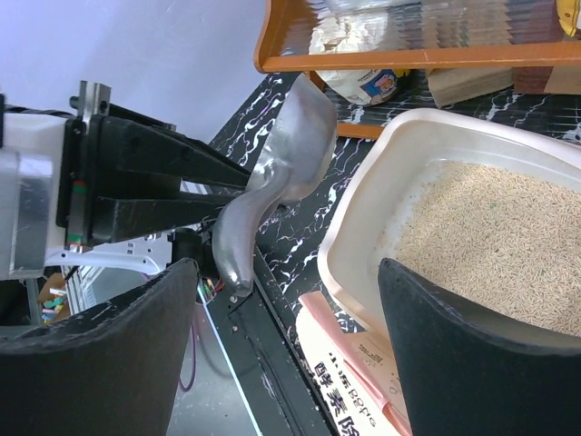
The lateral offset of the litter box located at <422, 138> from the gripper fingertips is 17.8 cm to the right.
